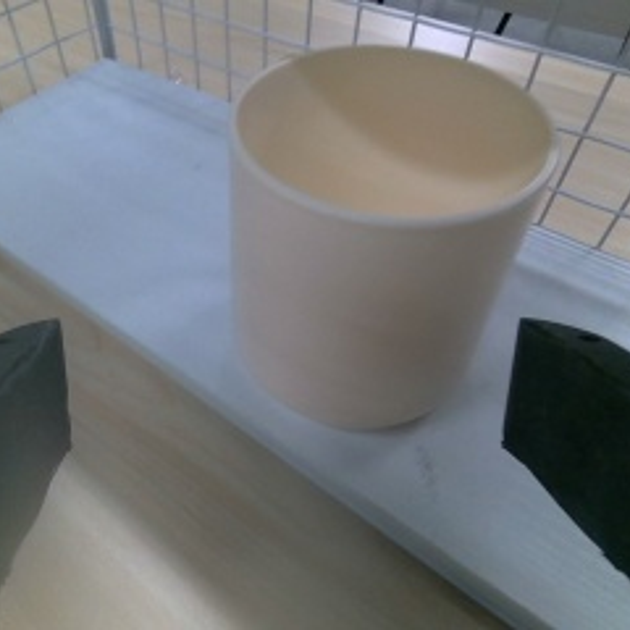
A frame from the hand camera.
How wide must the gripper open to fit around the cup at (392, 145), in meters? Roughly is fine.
around 0.07 m
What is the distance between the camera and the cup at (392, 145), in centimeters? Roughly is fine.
around 18 cm
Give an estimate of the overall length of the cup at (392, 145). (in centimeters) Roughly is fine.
around 11 cm
